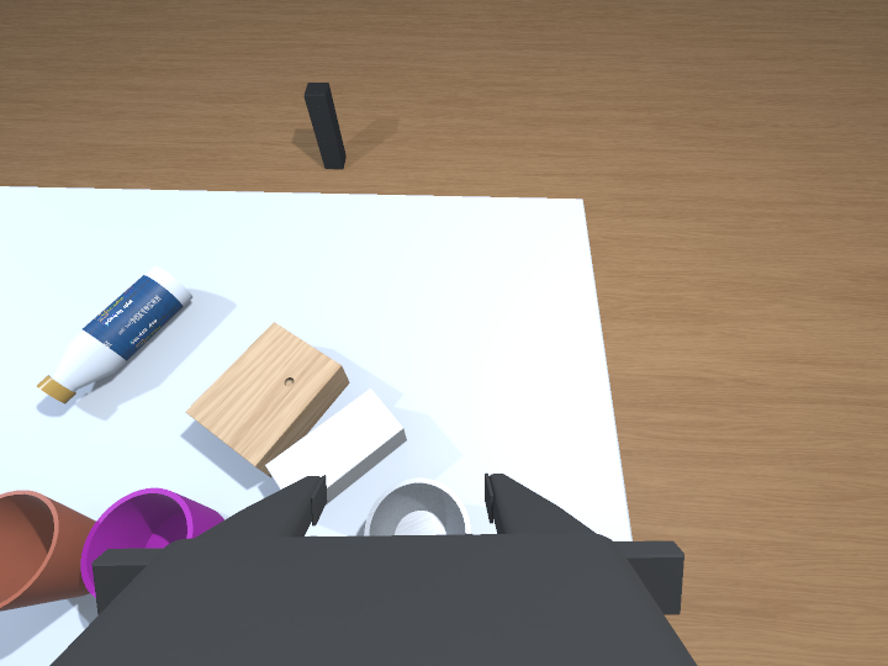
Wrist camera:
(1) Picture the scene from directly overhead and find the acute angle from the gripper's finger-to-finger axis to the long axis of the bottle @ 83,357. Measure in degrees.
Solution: 58°.
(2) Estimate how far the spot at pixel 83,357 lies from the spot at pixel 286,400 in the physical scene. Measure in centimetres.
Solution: 21.4 centimetres.
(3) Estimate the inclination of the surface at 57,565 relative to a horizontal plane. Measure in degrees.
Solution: 83°.
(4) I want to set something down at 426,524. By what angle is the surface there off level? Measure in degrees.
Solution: 0°.
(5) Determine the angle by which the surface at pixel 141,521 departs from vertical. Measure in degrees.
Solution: 1°.
